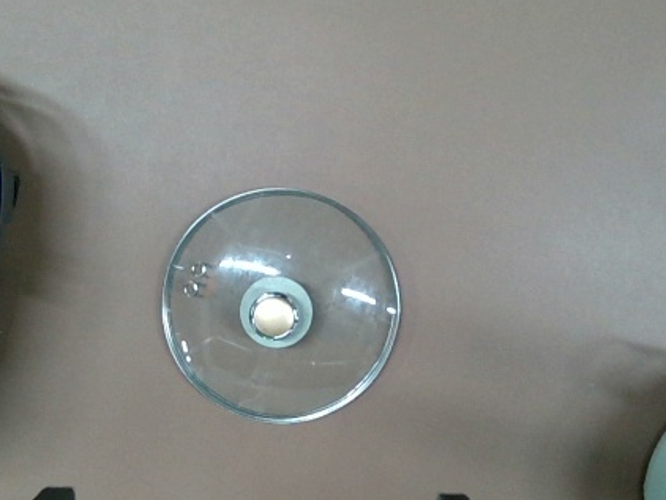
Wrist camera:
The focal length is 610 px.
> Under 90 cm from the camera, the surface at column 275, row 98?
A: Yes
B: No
A
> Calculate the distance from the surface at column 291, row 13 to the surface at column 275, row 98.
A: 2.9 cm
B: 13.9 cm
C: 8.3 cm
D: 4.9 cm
C
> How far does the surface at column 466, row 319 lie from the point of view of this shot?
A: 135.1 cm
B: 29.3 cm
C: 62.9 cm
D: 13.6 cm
C
